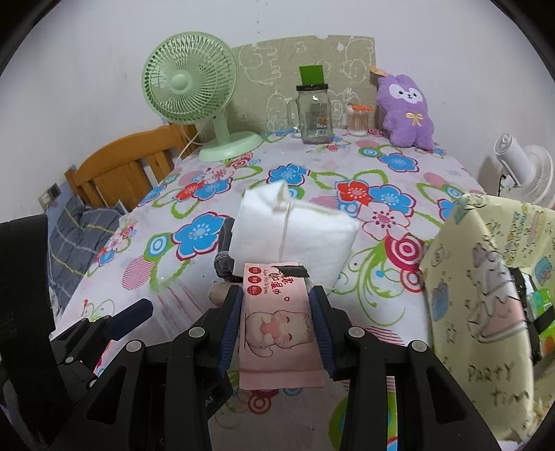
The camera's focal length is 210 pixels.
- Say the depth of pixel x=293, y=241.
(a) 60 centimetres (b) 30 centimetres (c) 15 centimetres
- (c) 15 centimetres
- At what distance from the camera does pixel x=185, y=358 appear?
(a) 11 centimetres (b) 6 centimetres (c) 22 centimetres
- (b) 6 centimetres
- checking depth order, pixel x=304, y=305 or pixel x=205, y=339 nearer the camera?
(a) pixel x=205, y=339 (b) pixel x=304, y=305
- (a) pixel x=205, y=339
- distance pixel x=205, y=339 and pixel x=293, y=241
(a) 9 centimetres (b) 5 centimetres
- (a) 9 centimetres
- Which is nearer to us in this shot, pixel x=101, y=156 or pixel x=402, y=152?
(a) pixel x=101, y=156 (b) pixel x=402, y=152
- (b) pixel x=402, y=152
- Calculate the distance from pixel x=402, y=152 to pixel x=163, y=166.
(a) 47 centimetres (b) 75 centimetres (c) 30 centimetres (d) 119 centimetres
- (b) 75 centimetres
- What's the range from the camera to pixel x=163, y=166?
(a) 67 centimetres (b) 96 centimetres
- (a) 67 centimetres
